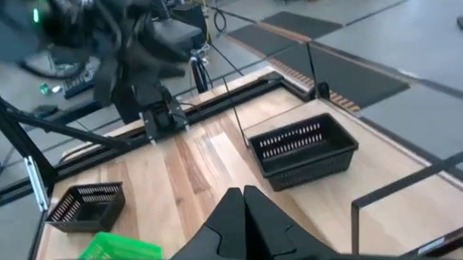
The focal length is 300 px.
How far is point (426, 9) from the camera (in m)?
3.101
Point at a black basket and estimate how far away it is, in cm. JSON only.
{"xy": [302, 152], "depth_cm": 56.4}
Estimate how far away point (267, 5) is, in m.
5.069
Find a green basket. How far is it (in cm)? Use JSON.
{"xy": [111, 247], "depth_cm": 54.3}
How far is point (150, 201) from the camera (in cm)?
66.4
